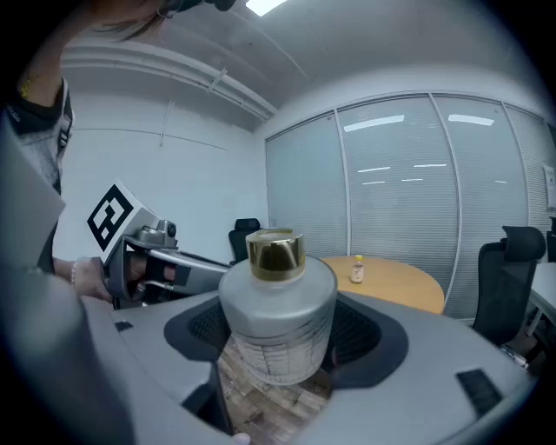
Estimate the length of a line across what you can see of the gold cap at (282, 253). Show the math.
True size ≈ 2.8 cm
Edge pixels: (249, 258), (303, 250)
Apparent size = sqrt((303 - 249)^2 + (258 - 250)^2) = 55 px
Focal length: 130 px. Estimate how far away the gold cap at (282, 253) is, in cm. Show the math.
Distance = focal length * true size / apparent size = 130 * 2.8 / 55 = 6.6 cm
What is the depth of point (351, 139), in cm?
113.1
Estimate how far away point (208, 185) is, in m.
1.502
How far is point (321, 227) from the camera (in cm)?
145.9
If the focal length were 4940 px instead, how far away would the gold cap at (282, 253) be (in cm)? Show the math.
Distance = focal length * true size / apparent size = 4940 * 2.8 / 55 = 251.5 cm
